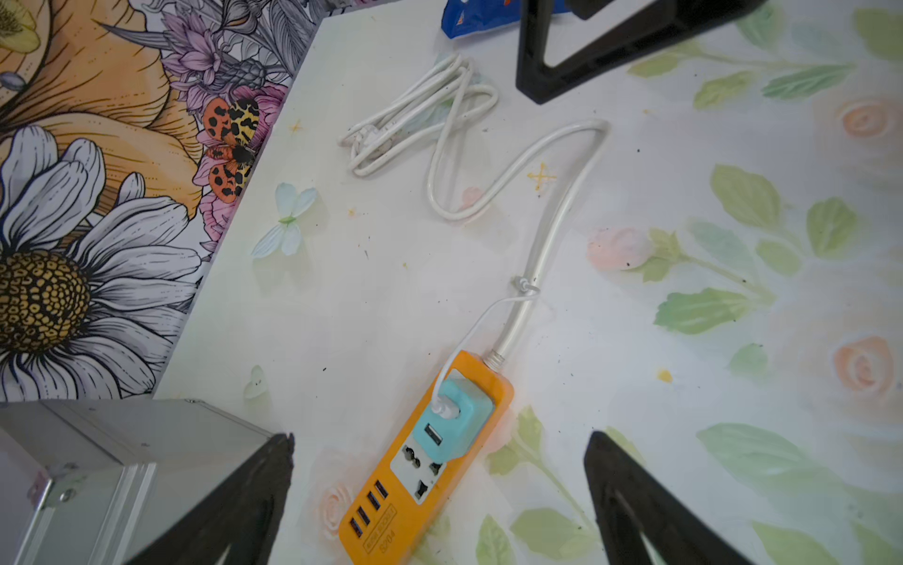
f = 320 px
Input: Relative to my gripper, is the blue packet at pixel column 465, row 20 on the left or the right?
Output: Looks like right.
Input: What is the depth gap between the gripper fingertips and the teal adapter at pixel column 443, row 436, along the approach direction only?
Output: Something like 83mm.
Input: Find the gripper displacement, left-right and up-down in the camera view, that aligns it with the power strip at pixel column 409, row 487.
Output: Move the gripper 23mm to the left and 141mm down.
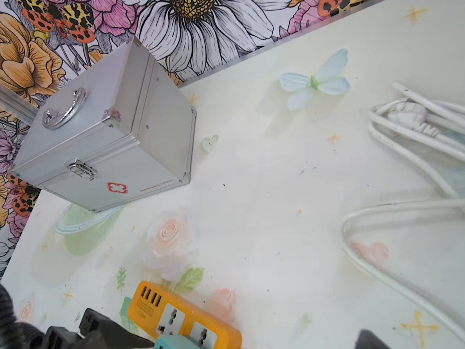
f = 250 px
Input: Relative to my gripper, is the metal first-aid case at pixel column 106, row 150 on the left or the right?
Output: Looks like left.
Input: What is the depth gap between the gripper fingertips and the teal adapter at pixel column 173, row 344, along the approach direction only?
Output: Something like 97mm.
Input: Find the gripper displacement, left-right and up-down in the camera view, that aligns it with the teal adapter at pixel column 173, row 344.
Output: Move the gripper 55mm to the left and 141mm down.
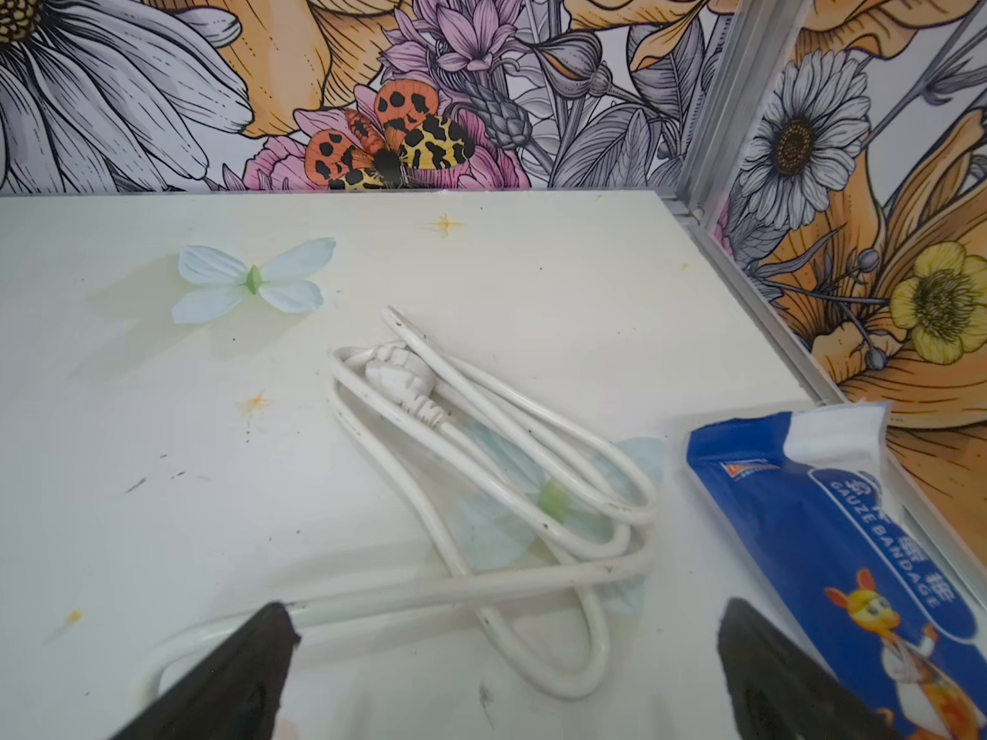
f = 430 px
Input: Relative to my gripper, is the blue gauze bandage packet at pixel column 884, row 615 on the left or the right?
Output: Looks like right.
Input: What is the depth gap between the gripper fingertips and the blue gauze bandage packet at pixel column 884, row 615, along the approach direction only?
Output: Something like 37mm.
